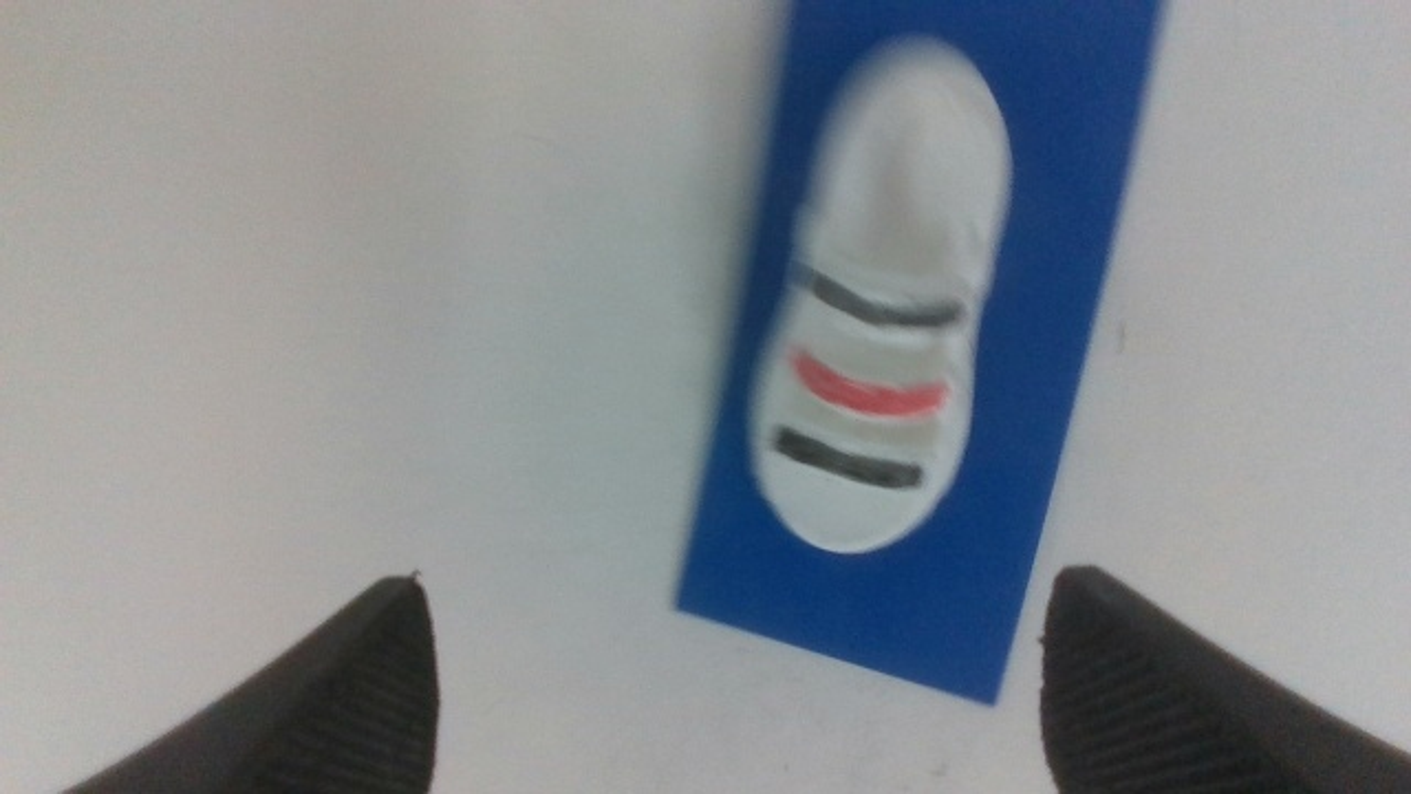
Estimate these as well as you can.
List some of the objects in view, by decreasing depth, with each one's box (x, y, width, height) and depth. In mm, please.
1. blue rectangular card: [677, 0, 483, 704]; 283 mm
2. white shoe-shaped object: [750, 37, 262, 517]; 258 mm

